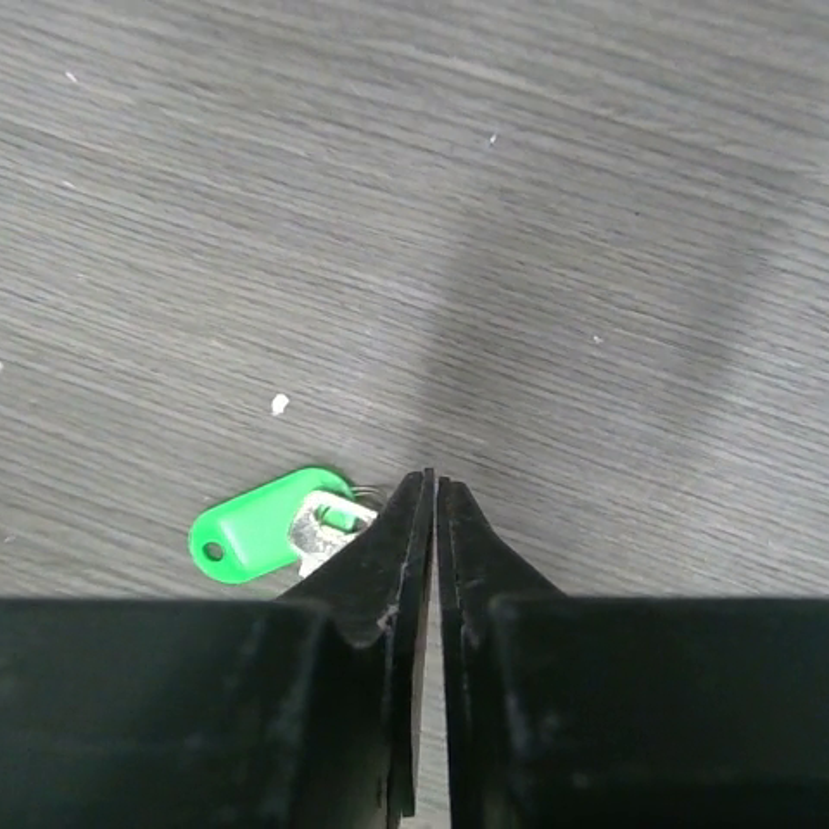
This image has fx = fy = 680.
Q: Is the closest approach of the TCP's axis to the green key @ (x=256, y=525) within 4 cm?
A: no
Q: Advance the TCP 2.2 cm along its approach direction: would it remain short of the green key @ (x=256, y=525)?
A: no
